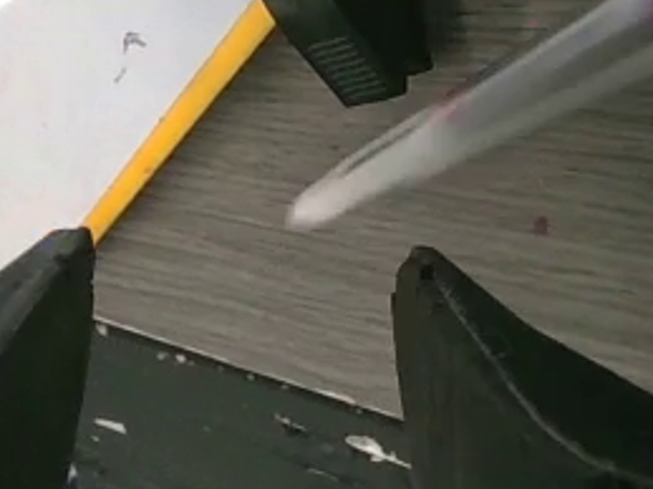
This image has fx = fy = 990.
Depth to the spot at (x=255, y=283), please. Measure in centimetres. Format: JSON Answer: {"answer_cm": 24}
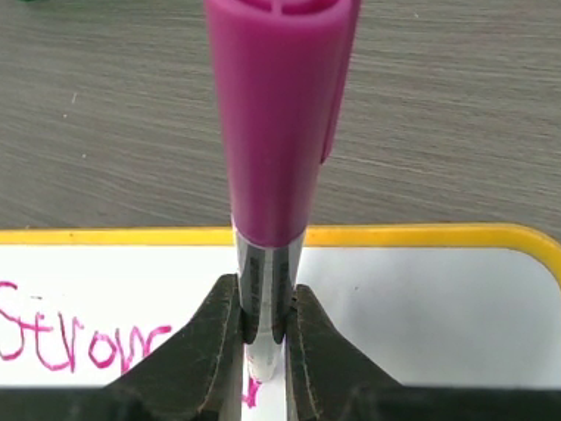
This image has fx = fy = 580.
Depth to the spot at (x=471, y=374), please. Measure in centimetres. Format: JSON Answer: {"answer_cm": 16}
